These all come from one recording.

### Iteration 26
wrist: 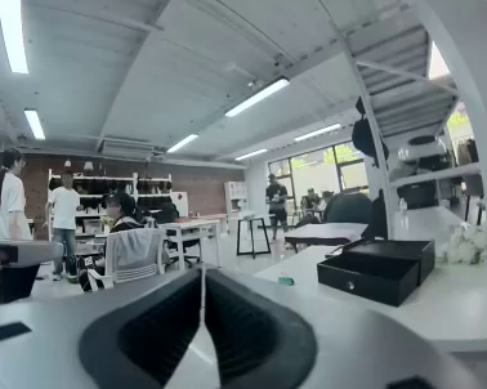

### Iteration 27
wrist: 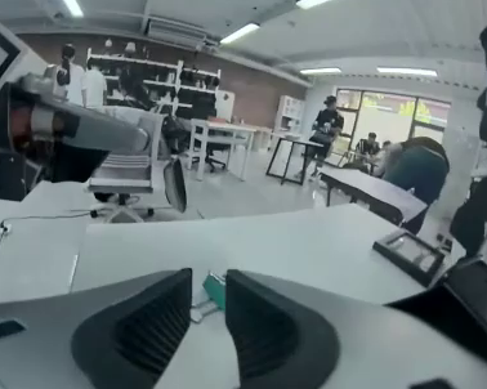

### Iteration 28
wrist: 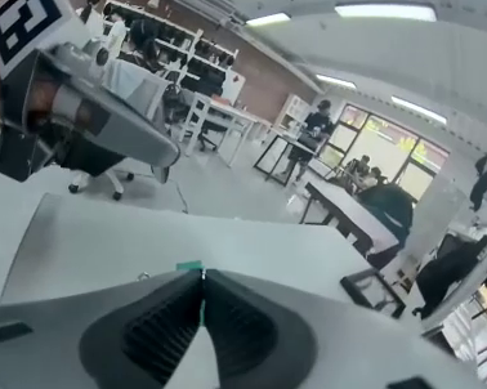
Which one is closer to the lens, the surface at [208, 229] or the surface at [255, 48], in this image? the surface at [208, 229]
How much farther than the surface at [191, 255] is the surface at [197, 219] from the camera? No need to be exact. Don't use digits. five centimetres
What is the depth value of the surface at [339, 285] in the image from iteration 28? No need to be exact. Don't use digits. thirty-one centimetres
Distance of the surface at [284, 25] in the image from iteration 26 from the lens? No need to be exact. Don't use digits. one hundred eighty-two centimetres
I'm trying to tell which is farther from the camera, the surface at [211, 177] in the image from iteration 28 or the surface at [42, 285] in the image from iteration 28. the surface at [211, 177] in the image from iteration 28
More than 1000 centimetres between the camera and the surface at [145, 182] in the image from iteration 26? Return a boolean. false
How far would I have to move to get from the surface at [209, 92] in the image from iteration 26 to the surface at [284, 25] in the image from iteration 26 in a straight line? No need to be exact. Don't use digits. one hundred sixty-three centimetres
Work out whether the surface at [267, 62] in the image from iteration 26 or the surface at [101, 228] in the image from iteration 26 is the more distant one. the surface at [101, 228] in the image from iteration 26
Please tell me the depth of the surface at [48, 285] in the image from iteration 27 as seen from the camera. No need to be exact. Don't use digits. seventy-four centimetres
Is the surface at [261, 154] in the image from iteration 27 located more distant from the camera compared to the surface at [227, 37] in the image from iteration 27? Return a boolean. true
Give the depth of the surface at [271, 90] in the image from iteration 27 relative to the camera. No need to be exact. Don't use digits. four hundred ninety-nine centimetres
